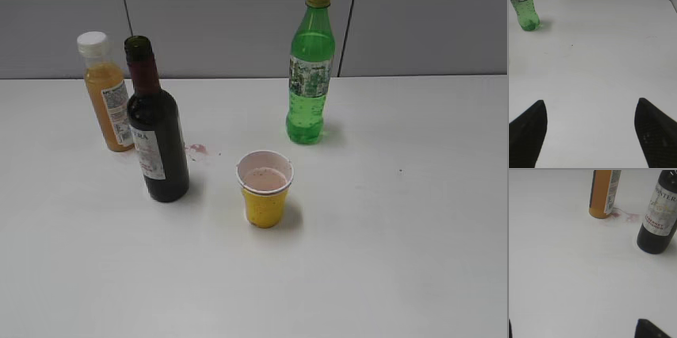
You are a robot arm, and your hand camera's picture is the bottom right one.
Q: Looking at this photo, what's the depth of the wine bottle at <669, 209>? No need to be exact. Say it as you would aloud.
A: thirty-eight centimetres
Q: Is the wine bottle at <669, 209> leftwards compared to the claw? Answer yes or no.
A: no
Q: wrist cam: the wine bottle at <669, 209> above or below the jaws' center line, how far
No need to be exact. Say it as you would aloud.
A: four centimetres up
